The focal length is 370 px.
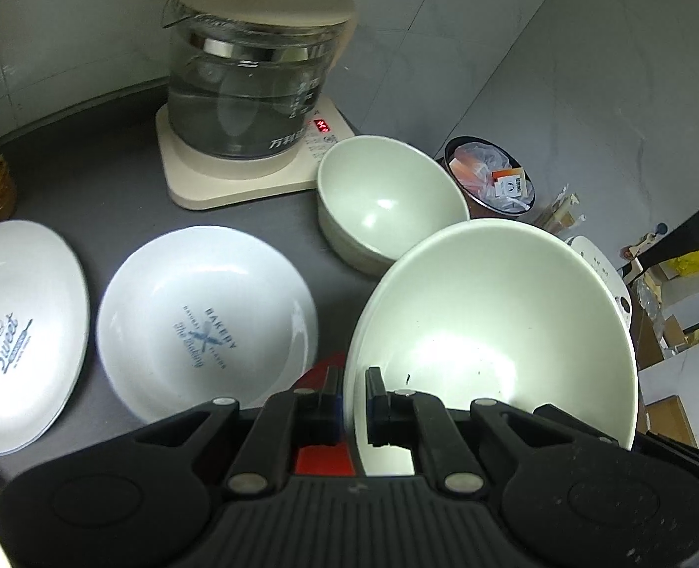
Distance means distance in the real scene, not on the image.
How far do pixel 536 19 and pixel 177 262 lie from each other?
87.3 cm

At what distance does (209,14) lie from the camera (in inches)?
7.16

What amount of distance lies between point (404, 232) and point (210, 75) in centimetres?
24.1

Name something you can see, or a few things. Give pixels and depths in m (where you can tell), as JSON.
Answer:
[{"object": "dark grey counter", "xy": [111, 168], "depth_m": 0.311}, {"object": "glass kettle", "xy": [252, 86]}, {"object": "pale green bowl", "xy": [389, 200], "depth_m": 0.376}]

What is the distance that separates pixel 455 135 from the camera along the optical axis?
934 mm

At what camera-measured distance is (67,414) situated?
0.677 feet

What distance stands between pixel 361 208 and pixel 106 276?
25.3 cm

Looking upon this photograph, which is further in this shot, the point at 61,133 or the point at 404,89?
the point at 404,89

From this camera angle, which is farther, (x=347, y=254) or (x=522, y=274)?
(x=347, y=254)

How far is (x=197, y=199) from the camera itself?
30.3 cm

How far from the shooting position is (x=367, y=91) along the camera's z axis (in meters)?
0.593

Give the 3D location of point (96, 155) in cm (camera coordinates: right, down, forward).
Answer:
(-27.0, -13.8, 31.1)

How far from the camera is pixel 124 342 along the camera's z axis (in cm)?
23.2

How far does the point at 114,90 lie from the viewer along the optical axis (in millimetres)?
303

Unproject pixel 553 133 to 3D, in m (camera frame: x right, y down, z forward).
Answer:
(0.472, -0.353, 0.715)

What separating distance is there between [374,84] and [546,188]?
499 millimetres

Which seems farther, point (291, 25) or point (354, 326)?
point (354, 326)

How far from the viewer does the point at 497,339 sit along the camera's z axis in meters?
0.199
